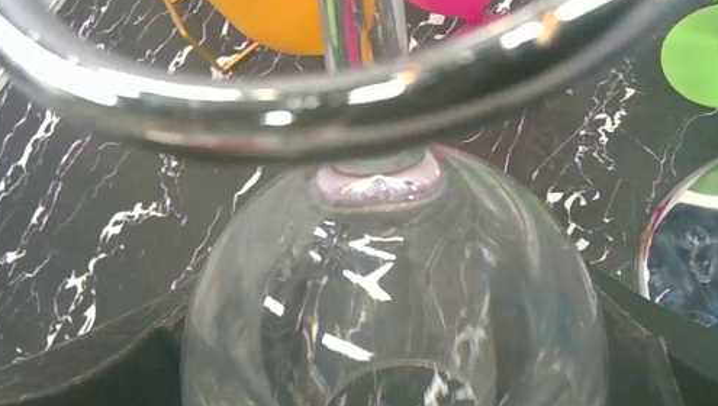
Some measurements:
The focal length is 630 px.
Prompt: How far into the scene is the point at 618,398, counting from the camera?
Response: 3.6 inches

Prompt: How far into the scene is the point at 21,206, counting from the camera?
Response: 22.3 inches

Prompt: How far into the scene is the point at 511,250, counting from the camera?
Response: 4.0 inches

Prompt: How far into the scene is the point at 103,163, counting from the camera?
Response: 21.5 inches

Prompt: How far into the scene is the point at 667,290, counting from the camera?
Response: 12.4 inches

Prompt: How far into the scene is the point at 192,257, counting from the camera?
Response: 18.3 inches

